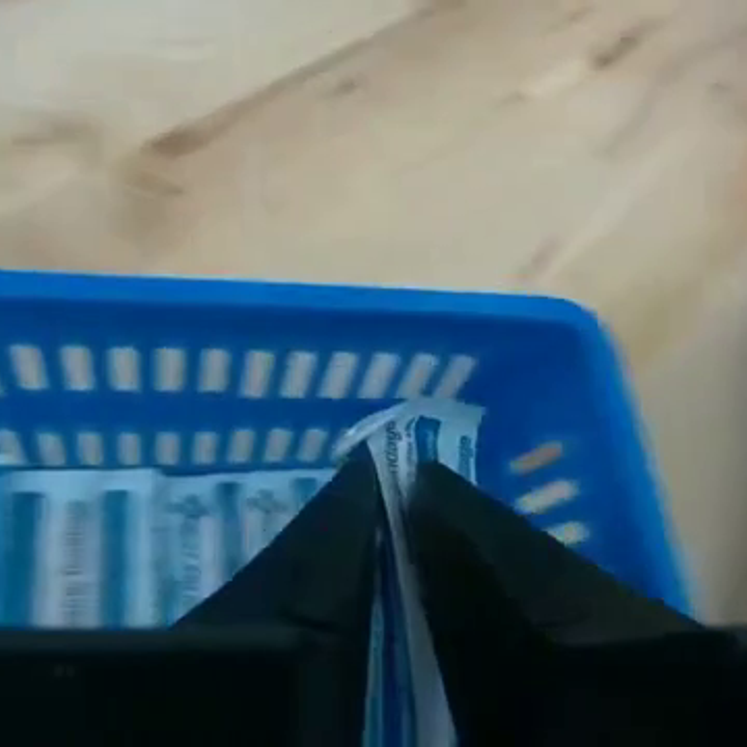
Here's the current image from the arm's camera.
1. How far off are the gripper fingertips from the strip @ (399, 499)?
6 millimeters
